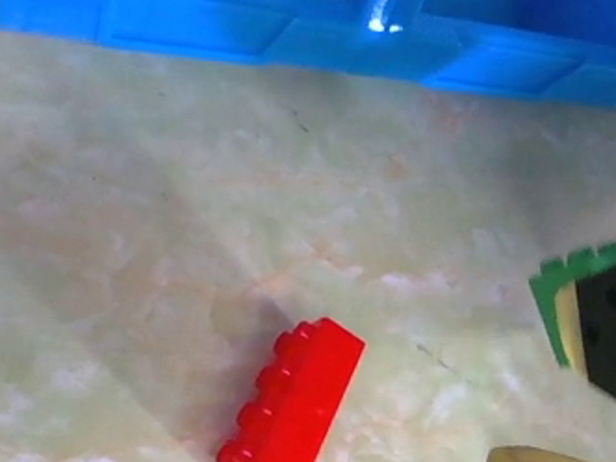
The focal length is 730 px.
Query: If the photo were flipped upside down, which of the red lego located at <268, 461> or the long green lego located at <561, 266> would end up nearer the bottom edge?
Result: the long green lego
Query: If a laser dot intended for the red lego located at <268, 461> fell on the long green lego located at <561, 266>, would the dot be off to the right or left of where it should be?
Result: right
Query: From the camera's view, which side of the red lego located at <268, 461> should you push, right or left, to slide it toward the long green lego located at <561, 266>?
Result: left
